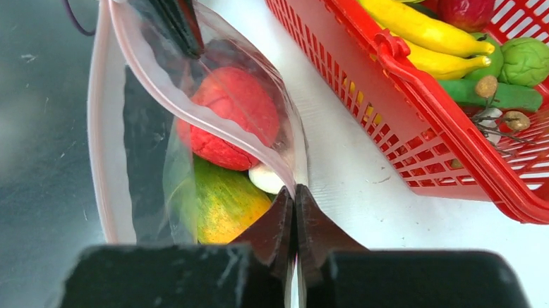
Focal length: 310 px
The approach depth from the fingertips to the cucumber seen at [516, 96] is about 22.3 centimeters.
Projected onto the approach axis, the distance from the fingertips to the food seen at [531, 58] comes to 26.0 centimeters.
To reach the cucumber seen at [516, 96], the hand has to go right.
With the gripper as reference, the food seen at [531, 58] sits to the right.
